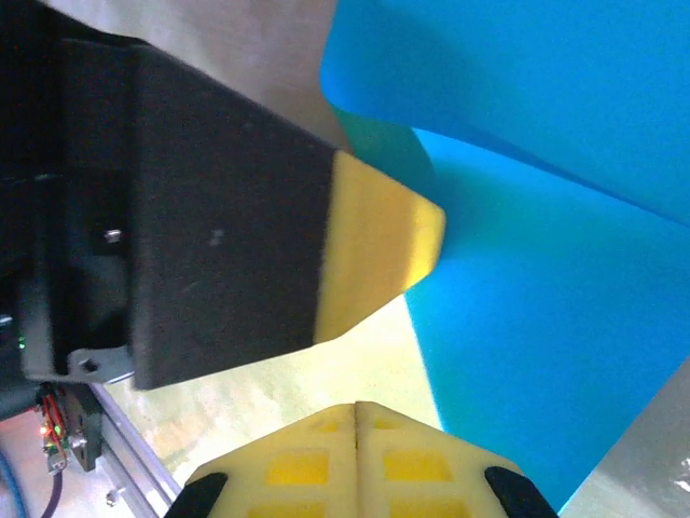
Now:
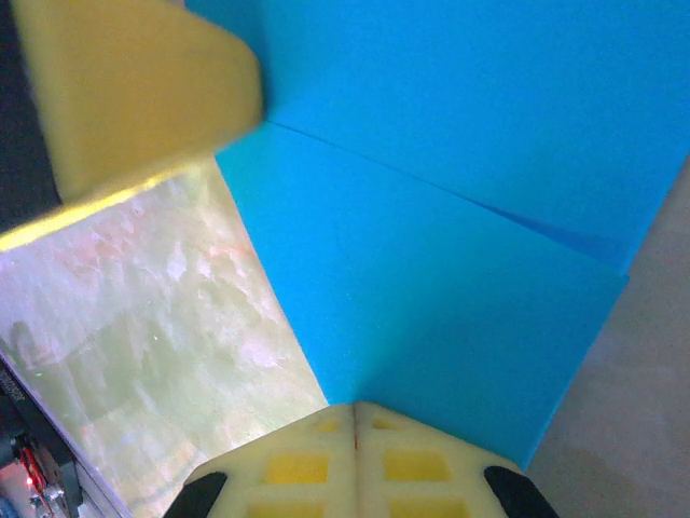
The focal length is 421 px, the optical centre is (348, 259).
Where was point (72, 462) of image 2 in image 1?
[99, 414]
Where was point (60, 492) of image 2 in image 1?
[83, 441]
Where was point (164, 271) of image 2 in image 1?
hidden
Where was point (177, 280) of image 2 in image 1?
hidden
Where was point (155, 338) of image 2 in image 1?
hidden
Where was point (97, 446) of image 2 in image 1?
[138, 397]
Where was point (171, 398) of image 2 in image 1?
hidden
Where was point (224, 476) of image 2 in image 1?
on the gripper
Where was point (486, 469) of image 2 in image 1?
on the gripper
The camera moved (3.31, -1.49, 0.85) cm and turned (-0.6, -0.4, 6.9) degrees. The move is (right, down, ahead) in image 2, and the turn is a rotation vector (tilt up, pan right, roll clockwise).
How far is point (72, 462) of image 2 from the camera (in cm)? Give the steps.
Same point in image 1: (99, 414)
Lens distortion: small
With the camera's turn undone = (99, 414) rotated by (0.6, 0.4, -6.9) degrees = (124, 437)
Disparity in x = 124 - 72 = 52 px
Pixels from centre = 124 - 348 = -224 px
Depth = (focal length × move right - pixels from centre × move ahead) / disparity = (421 × 3.31 - (-224) × 0.85) / 52 = (1393.51 - (-190.4)) / 52 = 1583.91 / 52 = 30.5 cm
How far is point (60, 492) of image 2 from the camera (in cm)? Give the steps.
Same point in image 1: (83, 441)
Lens distortion: small
With the camera's turn undone = (83, 441) rotated by (0.6, 0.4, -6.9) degrees = (112, 465)
Disparity in x = 112 - 60 = 52 px
Pixels from centre = 112 - 348 = -236 px
Depth = (focal length × move right - pixels from centre × move ahead) / disparity = (421 × 3.31 - (-236) × 0.85) / 52 = (1393.51 - (-200.6)) / 52 = 1594.11 / 52 = 30.7 cm
